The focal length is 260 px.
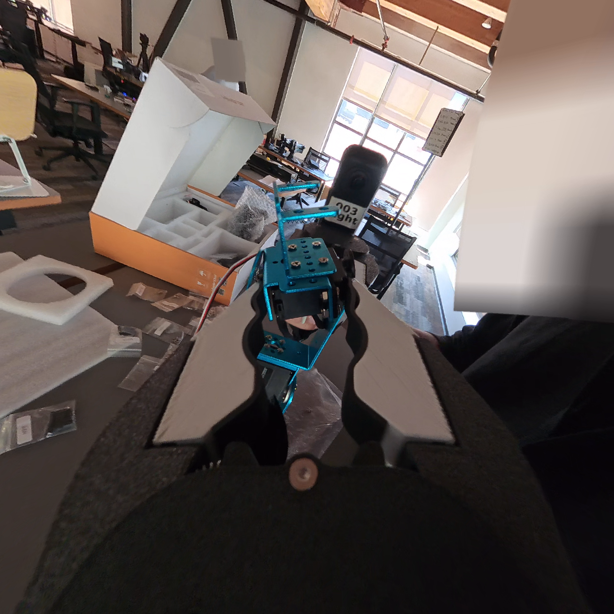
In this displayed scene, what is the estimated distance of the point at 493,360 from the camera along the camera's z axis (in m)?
0.300

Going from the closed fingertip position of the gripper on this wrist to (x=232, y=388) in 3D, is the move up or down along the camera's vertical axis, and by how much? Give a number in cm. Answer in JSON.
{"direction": "down", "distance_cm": 3.8}

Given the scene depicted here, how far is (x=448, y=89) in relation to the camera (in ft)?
15.534

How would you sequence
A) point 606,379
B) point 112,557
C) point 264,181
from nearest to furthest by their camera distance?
point 112,557 < point 606,379 < point 264,181

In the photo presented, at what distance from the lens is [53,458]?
0.268 meters

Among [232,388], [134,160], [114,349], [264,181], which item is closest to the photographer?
[232,388]

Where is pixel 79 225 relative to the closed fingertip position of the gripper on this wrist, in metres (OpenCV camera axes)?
(-0.497, -0.164, 0.410)

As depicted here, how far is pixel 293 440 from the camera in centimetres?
37.4

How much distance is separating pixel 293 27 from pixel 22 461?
716.0 cm

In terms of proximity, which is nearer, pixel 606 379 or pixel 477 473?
pixel 477 473

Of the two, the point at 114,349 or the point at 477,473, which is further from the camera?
the point at 114,349

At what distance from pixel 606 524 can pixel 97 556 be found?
0.281 meters

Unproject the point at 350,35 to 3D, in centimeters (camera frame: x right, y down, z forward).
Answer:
(77.9, -490.9, 466.6)

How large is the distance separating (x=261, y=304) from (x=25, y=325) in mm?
434

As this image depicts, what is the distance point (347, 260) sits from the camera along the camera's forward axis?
0.245 metres

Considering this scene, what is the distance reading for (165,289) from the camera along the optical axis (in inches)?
20.05

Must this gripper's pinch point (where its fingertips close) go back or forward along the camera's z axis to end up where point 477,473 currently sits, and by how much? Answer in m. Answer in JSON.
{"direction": "back", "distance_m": 0.097}

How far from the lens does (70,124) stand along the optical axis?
8.547 ft

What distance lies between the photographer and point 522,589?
3.8 cm

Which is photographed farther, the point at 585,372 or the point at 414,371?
the point at 585,372

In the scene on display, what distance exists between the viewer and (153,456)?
58 mm

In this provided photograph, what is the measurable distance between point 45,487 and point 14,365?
0.160m

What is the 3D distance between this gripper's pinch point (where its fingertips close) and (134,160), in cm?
42.8

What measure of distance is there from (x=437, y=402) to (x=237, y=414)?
2.11 inches

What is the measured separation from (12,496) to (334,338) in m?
0.498

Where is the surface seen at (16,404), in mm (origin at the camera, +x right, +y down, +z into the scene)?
(-324, 108, 287)

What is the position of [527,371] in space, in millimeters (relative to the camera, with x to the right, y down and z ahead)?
(226, 66, 264)
